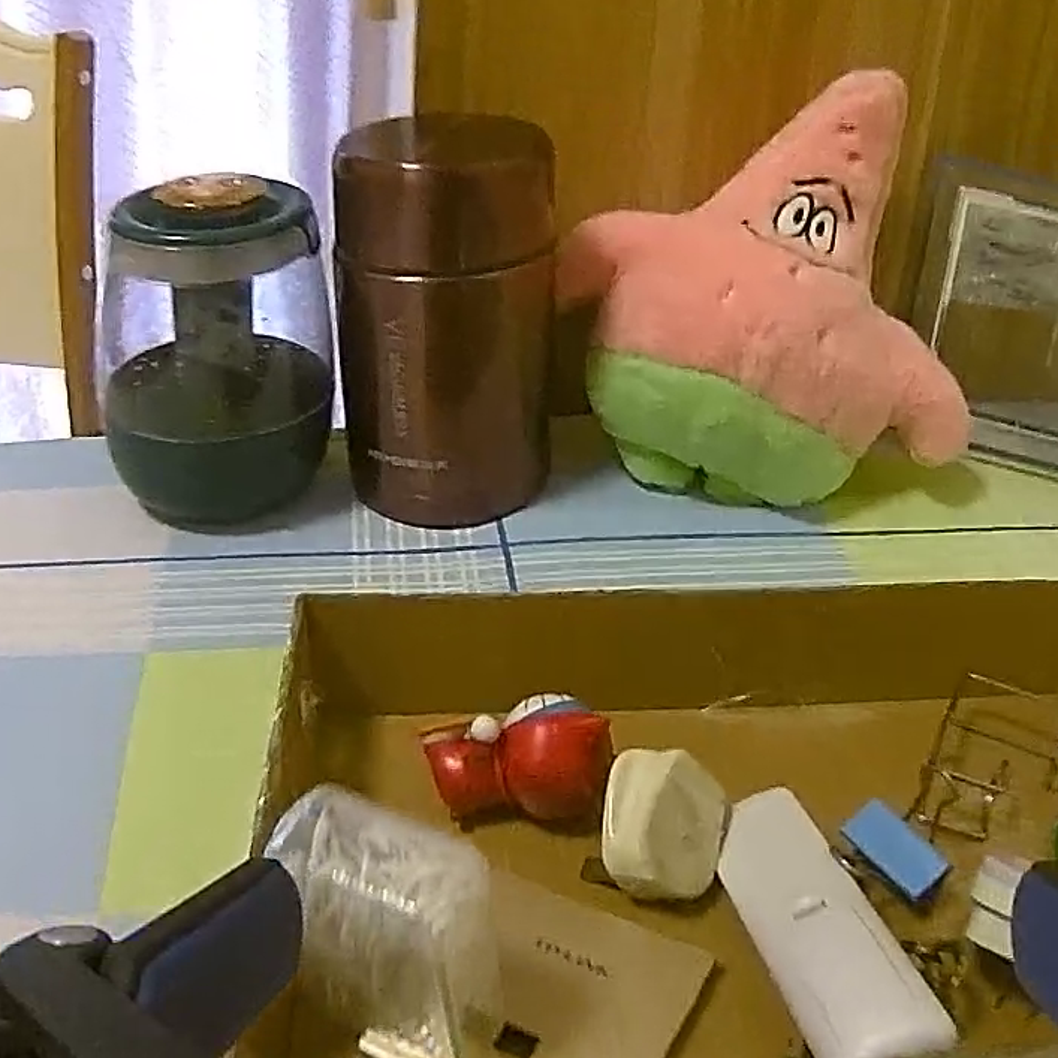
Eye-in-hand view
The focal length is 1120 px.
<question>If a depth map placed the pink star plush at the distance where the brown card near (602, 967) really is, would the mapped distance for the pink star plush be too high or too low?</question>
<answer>too low</answer>
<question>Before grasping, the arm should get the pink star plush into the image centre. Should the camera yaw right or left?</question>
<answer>right</answer>
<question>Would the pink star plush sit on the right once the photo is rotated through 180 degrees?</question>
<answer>no</answer>
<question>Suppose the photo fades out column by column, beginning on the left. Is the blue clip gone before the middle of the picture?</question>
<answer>no</answer>
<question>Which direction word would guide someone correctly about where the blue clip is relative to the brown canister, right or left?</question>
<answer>right</answer>
